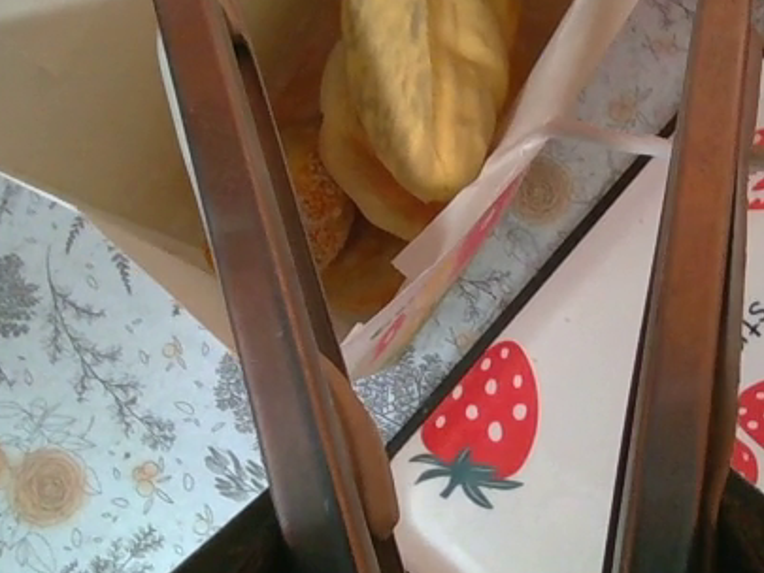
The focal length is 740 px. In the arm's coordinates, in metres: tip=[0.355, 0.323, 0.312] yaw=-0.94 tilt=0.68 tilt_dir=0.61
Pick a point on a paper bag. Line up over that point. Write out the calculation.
Paper bag: at (33, 14)
Spot straight below the gripper: (489, 426)
Gap right in the picture ≈ -0.112 m
Gap up in the picture ≈ 0.105 m
Picture right, in the arm's axes = (cos(yaw), sin(yaw)) = (cos(-0.94), sin(-0.94)) = (0.590, -0.808)
Picture up, in the arm's axes = (-sin(yaw), cos(yaw)) = (0.808, 0.590)
Move = gap right × picture right + gap up × picture up = -0.112 × (0.590, -0.808) + 0.105 × (0.808, 0.590) = (0.019, 0.152) m
New position = tip + move = (0.355, 0.323) + (0.019, 0.152) = (0.374, 0.475) m
Length of the move = √(0.019² + 0.152²) = 0.153 m
Lined up to begin with (within 0.02 m)? 0.153 ≥ 0.02, so no
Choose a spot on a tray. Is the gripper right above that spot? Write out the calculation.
Tray: at (587, 409)
Spot straight below the gripper: (489, 426)
Gap right in the picture ≈ 0.052 m
Gap up in the picture ≈ 0.008 m
Picture right, in the arm's axes = (cos(yaw), sin(yaw)) = (cos(-0.94), sin(-0.94)) = (0.590, -0.808)
Picture up, in the arm's axes = (-sin(yaw), cos(yaw)) = (0.808, 0.590)
Move = gap right × picture right + gap up × picture up = 0.052 × (0.590, -0.808) + 0.008 × (0.808, 0.590) = (0.037, -0.037) m
New position = tip + move = (0.355, 0.323) + (0.037, -0.037) = (0.392, 0.286) m
Length of the move = √(0.037² + (-0.037)²) = 0.052 m
Lined up (within 0.02 m)? 0.052 ≥ 0.02, so no
